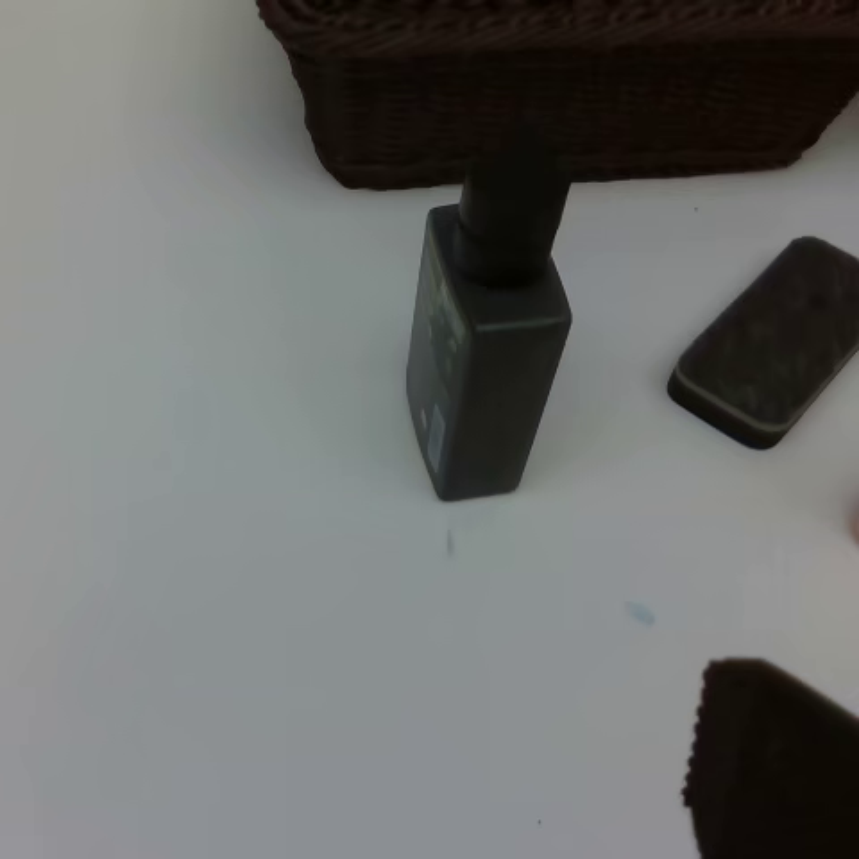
**Question:** Please estimate the fingertips' distance from the dark basket at pixel column 555, row 92.
**Answer:** 39.8 centimeters

**Question:** Give me the side offset to the pump bottle at pixel column 487, row 367, measured from the fingertips.
**Answer:** Right by 5.9 centimeters

**Question:** gripper pushed 10 centimeters where it points... still short of the pump bottle at pixel column 487, row 367?
**Answer:** Yes

